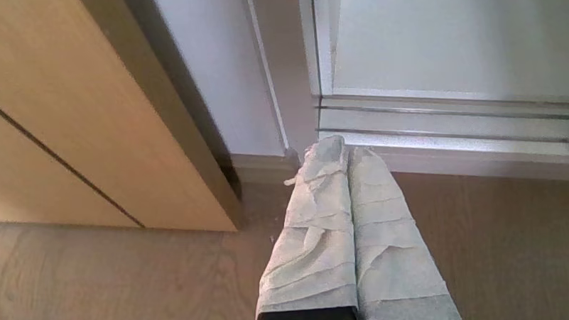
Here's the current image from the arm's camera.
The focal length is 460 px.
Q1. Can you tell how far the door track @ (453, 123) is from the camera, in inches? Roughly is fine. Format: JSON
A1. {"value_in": 28}

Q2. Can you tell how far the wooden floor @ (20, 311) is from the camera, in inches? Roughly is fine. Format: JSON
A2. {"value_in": 28}

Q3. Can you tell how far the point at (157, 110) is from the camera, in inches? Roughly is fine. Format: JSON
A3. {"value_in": 16}

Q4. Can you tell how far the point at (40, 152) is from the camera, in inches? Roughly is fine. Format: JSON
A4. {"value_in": 20}

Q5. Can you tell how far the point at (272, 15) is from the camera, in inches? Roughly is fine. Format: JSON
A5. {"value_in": 18}

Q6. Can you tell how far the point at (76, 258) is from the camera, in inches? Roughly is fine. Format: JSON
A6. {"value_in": 29}

